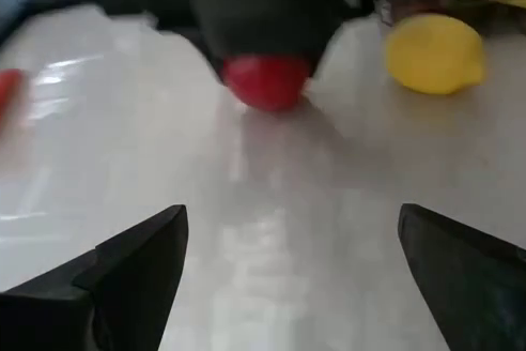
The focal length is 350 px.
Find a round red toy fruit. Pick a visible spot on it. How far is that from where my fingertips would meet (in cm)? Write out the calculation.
Where the fingertips would meet: at (293, 222), depth ≈ 11.0 cm
Round red toy fruit: at (265, 78), depth ≈ 22.8 cm
Forward = object depth - fingertip depth = 22.8 - 11.0 = 11.8 cm
Right of the fingertips ≈ -0.7 cm
Down from the fingertips ≈ -7.3 cm
Total distance = √(forward² + right² + down²) = √(11.8² + (-0.7)² + (-7.3)²) = 13.9 cm
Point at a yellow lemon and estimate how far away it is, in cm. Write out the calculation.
Pixel: (434, 45)
Opposite edges: (435, 14), (435, 94)
Span in the image = 94 - 14 = 80 px
True span ≈ 5.4 cm
Depth = focal length · true span / span in the image = 350 · 5.4 / 80 = 23.6 cm
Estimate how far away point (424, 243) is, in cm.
9.1
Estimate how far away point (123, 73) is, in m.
0.375
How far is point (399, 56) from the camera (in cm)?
23.8
